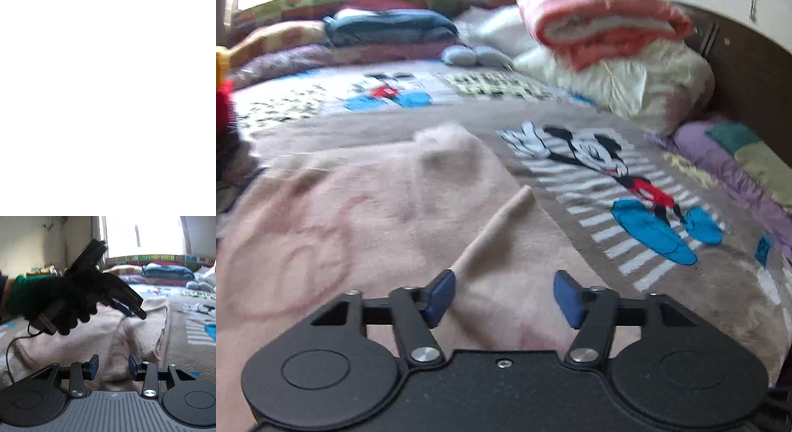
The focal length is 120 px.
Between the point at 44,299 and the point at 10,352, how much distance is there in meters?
0.21

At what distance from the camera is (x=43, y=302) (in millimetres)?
153

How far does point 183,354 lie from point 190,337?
0.07 metres

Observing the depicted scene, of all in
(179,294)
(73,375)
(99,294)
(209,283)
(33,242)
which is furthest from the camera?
(33,242)

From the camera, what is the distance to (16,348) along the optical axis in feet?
0.82

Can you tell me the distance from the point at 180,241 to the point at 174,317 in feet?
5.67

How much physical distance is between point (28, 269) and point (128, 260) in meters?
1.58

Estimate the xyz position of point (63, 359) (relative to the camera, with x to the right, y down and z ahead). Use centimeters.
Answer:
(-7.5, 5.9, 19.4)

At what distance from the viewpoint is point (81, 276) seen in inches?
6.46

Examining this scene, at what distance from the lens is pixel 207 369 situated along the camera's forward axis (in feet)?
0.41

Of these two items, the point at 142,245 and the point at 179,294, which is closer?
the point at 179,294

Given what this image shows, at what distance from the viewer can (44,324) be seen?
0.17m

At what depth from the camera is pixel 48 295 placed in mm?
151

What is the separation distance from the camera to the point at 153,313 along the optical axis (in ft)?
0.98

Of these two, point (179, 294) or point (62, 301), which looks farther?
point (179, 294)

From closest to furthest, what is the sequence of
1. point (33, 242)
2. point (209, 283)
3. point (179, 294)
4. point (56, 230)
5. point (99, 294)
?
point (99, 294) → point (179, 294) → point (209, 283) → point (33, 242) → point (56, 230)

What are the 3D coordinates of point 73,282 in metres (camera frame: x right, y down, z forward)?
(-0.048, -0.059, 0.164)

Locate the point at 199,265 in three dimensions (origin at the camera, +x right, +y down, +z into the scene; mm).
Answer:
(1194, -797, 1169)

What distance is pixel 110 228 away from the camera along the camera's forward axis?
1598mm

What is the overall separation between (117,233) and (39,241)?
4.413 feet

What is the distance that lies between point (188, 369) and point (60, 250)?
2.63 m

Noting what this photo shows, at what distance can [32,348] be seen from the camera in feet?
0.78

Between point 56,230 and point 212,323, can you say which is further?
point 56,230
